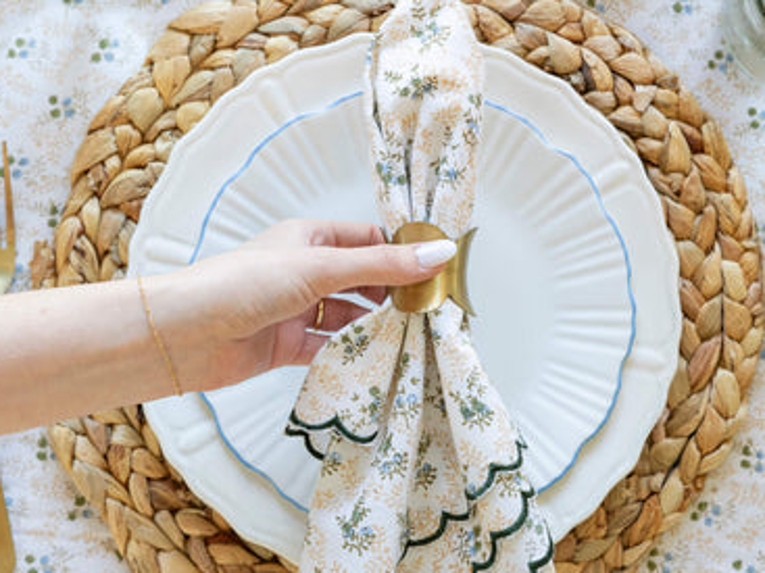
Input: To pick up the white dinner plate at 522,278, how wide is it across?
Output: 27.4 cm
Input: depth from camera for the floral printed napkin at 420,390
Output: 60.8 cm
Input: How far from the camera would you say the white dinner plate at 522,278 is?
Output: 68.5 cm
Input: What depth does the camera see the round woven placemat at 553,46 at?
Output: 70.5 cm
